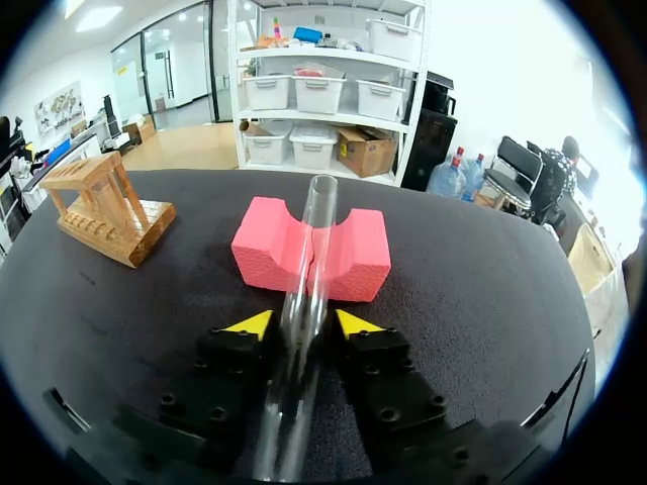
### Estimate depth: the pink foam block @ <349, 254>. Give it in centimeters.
The range from the camera to the pink foam block @ <349, 254> is 10.6 cm.

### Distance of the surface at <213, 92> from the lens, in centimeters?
From the viewpoint of this photo, the surface at <213, 92> is 255.1 cm away.

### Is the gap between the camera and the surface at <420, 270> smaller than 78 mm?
no

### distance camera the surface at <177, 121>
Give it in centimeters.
From the viewpoint of this photo, the surface at <177, 121> is 309.6 cm away.

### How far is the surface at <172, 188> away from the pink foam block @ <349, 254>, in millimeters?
The straight-line distance between the surface at <172, 188> and the pink foam block @ <349, 254> is 215 mm.

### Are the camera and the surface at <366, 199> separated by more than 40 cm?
no

